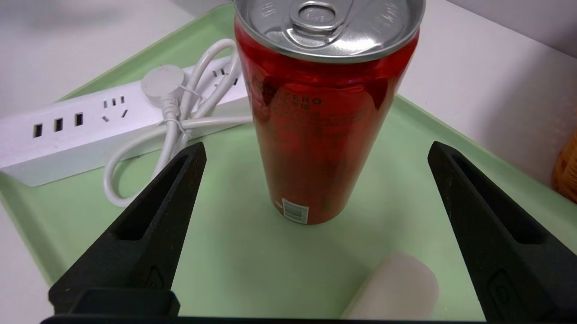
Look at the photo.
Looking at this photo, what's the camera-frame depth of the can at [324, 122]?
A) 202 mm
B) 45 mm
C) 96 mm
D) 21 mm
C
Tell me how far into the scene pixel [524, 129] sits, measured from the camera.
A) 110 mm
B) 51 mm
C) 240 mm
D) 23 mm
C
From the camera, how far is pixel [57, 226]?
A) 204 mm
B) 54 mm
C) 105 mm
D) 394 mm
A
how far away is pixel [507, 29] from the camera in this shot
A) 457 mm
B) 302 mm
B
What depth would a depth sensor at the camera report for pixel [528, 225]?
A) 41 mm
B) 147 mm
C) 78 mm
C
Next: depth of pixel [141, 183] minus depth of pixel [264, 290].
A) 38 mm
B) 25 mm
A
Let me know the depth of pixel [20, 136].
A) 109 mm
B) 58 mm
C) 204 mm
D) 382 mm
C
